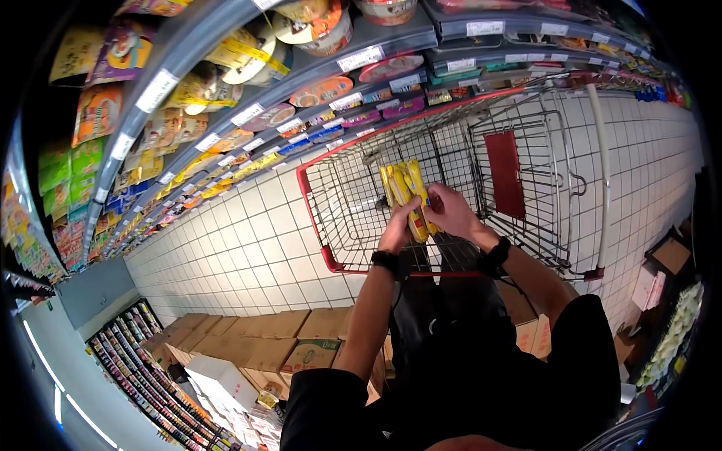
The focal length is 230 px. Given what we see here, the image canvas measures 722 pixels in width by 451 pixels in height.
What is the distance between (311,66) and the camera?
1.349 ft

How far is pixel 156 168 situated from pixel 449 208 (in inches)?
36.49

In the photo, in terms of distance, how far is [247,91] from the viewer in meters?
0.45

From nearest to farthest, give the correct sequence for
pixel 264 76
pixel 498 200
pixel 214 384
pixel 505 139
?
1. pixel 264 76
2. pixel 505 139
3. pixel 498 200
4. pixel 214 384

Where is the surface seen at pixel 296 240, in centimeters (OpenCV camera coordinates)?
(-44.1, 11.4, 166.9)

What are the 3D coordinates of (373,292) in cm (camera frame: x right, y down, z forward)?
(3.5, 14.4, 48.0)

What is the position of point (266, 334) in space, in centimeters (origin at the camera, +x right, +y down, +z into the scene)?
(-73.3, 89.1, 164.6)

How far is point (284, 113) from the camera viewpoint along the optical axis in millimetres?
667

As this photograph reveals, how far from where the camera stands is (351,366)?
36.4 cm

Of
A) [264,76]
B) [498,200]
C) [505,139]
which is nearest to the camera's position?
[264,76]

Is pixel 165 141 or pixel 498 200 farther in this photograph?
pixel 498 200

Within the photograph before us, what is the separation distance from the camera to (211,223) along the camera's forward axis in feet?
6.00

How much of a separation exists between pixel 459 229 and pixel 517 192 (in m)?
0.33

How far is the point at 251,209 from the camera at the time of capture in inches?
66.41

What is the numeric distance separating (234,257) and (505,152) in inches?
82.32

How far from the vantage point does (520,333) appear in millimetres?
1007

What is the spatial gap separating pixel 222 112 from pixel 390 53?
0.44m

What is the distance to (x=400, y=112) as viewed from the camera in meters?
0.99

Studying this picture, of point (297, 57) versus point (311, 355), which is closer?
point (297, 57)

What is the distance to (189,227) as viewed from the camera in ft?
6.34

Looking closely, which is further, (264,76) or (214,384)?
(214,384)

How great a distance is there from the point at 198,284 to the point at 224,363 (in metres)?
1.24

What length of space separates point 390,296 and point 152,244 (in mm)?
3264
